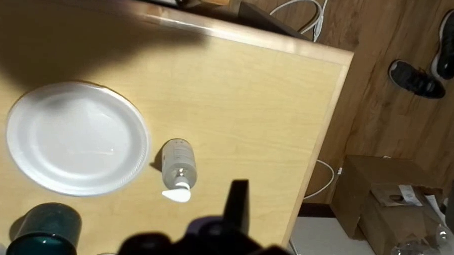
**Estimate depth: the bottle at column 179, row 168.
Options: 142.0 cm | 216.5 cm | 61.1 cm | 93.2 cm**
61.1 cm

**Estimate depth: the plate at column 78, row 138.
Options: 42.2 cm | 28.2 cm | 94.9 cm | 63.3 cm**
63.3 cm

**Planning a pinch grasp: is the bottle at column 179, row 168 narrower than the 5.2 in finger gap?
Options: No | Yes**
Yes

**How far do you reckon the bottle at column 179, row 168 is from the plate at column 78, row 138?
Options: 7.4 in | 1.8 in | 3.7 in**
7.4 in

